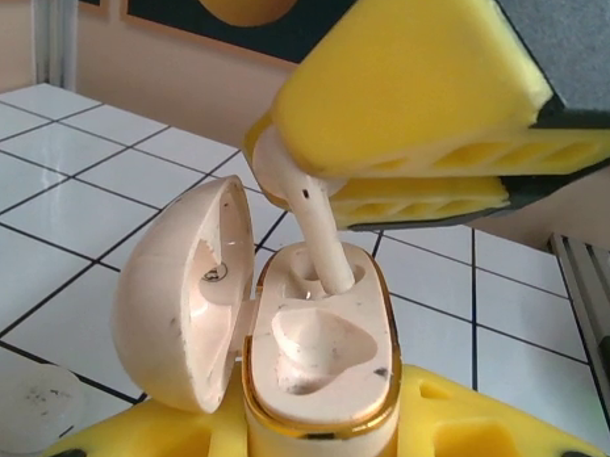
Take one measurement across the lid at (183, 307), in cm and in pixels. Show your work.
Real span ≈ 3.6 cm
Edges: (164, 403), (208, 182)
Apparent span = √((208 - 164)² + (403 - 182)²) = 225 px
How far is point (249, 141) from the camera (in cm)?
9.9
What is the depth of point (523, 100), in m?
0.073
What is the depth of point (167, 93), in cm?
73.5
